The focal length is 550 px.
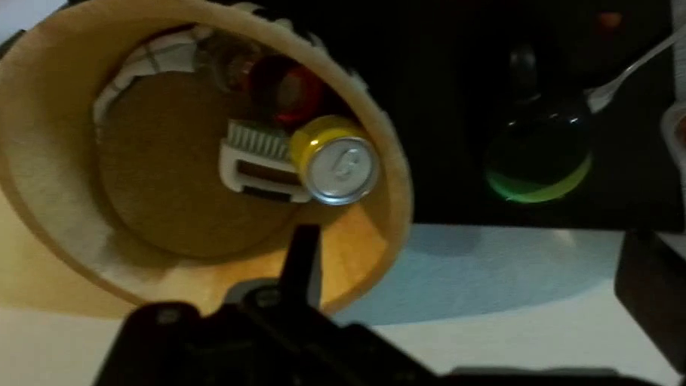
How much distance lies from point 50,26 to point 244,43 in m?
0.129

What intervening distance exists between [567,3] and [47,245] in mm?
467

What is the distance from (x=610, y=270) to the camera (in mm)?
565

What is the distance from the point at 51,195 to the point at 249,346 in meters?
0.400

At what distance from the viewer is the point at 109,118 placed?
46.6cm

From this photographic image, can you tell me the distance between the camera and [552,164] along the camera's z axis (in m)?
0.428

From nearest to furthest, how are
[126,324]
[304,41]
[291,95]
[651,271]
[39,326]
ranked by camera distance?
[126,324] < [651,271] < [304,41] < [291,95] < [39,326]

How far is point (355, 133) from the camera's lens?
37.3cm

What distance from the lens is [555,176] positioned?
0.435 meters

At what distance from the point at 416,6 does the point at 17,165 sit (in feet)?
1.099

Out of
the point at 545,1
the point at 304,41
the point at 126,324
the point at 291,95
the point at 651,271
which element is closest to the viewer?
the point at 126,324

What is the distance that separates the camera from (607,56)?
1.550ft

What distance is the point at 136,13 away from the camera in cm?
33.3

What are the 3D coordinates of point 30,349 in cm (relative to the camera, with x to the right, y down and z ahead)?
(-29.3, 14.7, 53.4)

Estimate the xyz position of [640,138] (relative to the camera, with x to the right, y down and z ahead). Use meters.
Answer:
(0.286, -0.052, 0.522)

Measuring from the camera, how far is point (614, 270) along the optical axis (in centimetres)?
56.5

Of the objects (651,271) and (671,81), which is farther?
(671,81)

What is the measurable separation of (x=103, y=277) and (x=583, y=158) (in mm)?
406

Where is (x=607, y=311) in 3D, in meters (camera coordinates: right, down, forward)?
(0.259, 0.116, 0.535)

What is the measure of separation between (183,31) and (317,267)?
1.139ft

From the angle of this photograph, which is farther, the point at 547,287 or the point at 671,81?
the point at 547,287

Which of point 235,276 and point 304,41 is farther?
point 235,276

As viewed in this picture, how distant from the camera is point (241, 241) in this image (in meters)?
0.530
